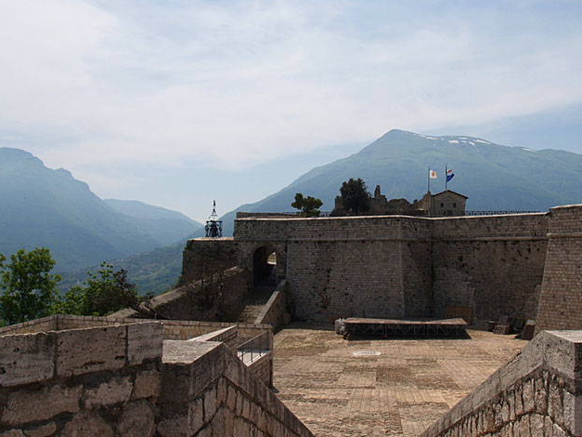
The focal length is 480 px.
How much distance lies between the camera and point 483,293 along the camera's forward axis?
22.4 metres

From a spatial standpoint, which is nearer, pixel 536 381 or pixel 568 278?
pixel 536 381

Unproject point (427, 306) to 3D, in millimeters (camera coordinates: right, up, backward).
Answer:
(6900, -4443, -23807)

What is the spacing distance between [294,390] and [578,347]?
1127 cm

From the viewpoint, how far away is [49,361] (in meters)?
2.84

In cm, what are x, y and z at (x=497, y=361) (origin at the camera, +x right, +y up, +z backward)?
(679, -470, -1540)

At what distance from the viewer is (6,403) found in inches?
105

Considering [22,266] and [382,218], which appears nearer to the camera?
[382,218]

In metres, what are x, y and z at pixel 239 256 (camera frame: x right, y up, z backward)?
(-2.94, -2.20, -27.91)

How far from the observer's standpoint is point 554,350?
3.18 meters

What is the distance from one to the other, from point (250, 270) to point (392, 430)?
1788 cm

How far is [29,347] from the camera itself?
2.76 meters

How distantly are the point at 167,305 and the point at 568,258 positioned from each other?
1718 cm

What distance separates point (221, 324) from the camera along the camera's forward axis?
13.0 meters

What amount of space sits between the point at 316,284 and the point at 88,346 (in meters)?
22.4

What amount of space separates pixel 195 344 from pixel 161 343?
21.6 inches

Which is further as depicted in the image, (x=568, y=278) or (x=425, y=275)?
(x=425, y=275)

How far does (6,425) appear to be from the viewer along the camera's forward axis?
8.71ft

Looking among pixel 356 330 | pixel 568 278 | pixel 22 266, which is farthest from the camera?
pixel 22 266

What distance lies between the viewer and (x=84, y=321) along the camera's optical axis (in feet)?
47.0

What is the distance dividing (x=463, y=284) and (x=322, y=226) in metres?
7.68

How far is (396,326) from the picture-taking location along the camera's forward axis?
20442mm

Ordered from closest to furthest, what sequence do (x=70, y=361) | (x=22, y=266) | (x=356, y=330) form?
(x=70, y=361) < (x=356, y=330) < (x=22, y=266)
